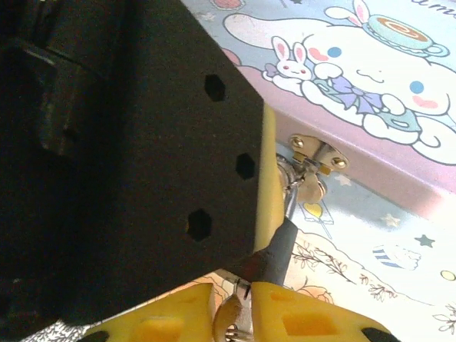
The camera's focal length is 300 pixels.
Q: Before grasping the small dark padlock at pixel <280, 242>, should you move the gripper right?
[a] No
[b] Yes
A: [b] Yes
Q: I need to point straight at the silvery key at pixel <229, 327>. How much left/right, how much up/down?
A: 0.001 m to the left, 0.005 m down
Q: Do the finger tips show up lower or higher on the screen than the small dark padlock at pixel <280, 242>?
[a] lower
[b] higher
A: [a] lower
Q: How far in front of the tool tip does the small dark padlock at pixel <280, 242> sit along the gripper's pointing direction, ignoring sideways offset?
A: 0.012 m
